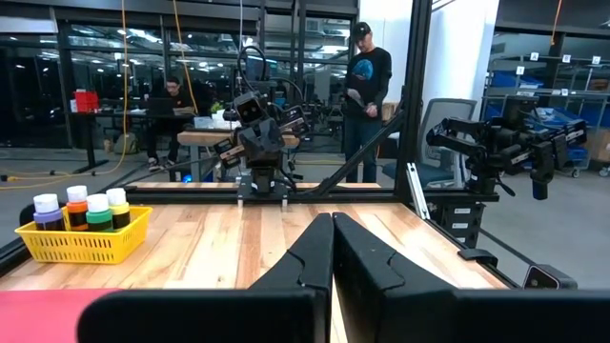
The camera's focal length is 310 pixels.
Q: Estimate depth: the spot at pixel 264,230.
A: 617 mm.
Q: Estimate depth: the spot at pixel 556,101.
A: 4558 mm.
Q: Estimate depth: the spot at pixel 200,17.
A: 4339 mm.
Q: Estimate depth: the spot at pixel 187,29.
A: 4362 mm.
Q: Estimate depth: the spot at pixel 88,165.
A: 4244 mm.
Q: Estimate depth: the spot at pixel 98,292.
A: 306 mm.
